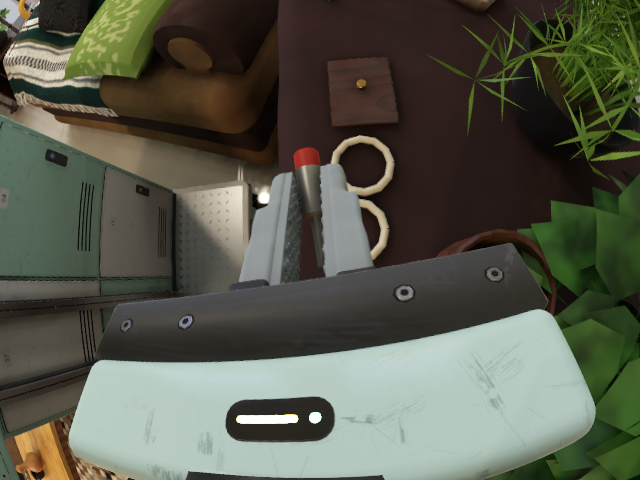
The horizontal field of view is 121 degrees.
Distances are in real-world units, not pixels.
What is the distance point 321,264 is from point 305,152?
5.6 cm

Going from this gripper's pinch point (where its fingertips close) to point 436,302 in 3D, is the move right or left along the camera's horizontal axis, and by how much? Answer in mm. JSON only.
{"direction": "right", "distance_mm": 28}

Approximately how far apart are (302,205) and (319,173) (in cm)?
1.8

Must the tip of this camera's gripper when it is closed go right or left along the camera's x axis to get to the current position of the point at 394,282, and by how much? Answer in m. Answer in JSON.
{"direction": "right", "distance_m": 0.020}

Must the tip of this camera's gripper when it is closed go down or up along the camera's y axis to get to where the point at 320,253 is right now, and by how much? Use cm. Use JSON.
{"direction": "down", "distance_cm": 3.4}

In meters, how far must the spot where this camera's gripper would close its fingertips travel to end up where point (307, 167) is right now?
0.010

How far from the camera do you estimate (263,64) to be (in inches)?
26.27

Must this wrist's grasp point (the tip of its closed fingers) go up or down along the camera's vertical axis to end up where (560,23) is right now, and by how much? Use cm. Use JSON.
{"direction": "up", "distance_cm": 10.6}

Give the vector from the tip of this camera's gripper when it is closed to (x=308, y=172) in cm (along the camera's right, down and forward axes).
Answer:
(-0.1, -0.6, -0.4)

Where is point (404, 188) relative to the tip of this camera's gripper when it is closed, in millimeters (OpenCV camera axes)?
(92, -26, 153)

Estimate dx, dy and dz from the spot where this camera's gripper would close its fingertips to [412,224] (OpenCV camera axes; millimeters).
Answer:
(99, 11, 148)

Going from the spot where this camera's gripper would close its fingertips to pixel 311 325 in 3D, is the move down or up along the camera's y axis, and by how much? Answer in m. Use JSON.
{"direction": "down", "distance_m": 0.044}

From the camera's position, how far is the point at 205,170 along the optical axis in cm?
107.7

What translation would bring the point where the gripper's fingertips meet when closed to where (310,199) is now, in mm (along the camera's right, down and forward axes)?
(0, 8, -6)

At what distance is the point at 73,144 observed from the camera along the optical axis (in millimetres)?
1225

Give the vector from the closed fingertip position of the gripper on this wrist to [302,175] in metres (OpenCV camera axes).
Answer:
(-0.004, -0.005, -0.004)

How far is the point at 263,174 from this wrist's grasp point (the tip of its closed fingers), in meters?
0.936

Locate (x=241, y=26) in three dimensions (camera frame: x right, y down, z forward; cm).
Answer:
(-16.5, -44.8, 51.0)

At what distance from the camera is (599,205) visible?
180 millimetres
